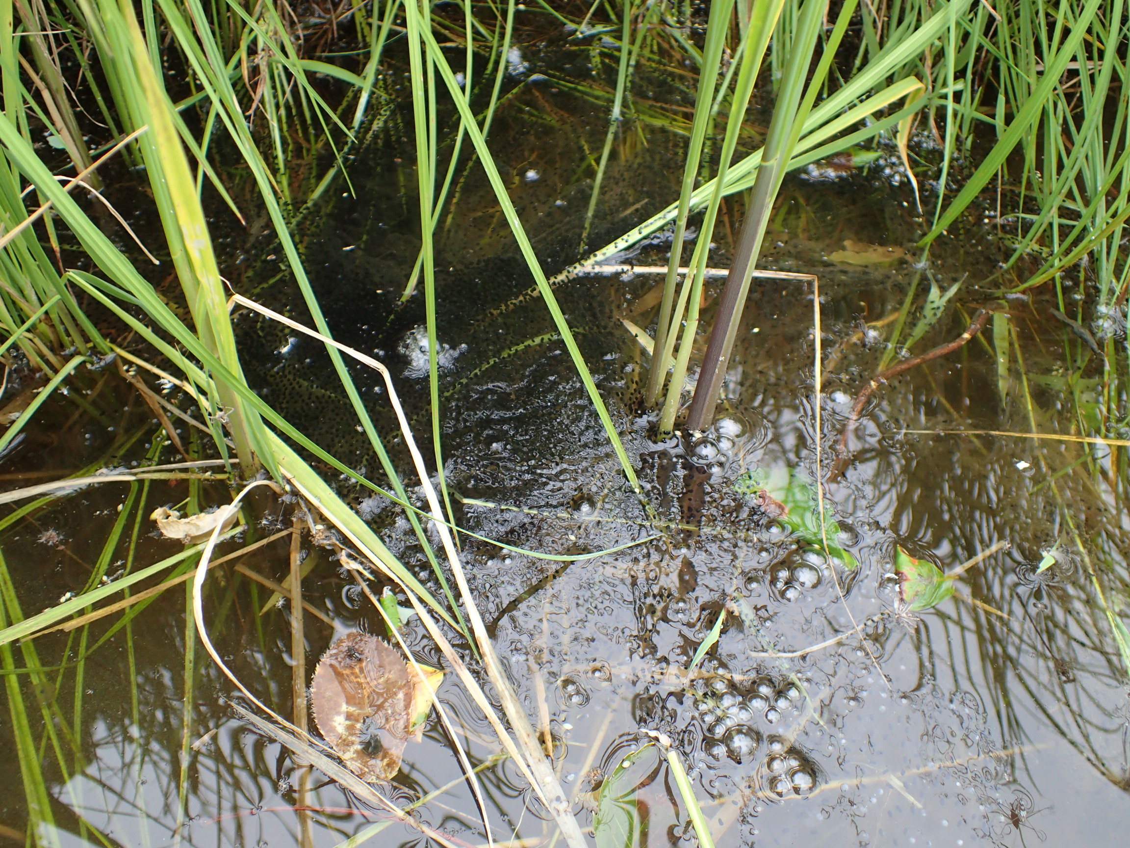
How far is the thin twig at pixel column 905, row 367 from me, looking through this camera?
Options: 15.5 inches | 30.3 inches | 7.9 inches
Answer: 15.5 inches
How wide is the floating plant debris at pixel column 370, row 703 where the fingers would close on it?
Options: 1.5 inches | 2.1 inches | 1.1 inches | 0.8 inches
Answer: 2.1 inches
